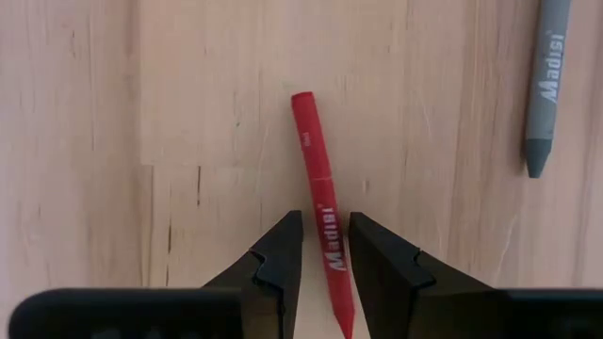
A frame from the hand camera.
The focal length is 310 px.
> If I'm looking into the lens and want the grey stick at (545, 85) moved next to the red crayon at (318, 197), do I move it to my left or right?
Right.
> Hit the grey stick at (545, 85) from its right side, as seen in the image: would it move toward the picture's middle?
Yes.
